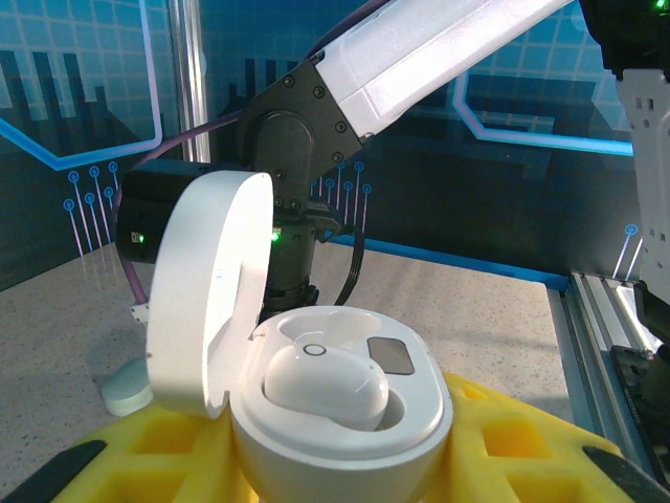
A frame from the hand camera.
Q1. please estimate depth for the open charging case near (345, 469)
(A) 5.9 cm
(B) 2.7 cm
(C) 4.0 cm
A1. A

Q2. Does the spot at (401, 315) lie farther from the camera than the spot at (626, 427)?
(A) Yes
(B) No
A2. A

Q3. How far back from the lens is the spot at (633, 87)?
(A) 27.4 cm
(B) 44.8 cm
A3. A

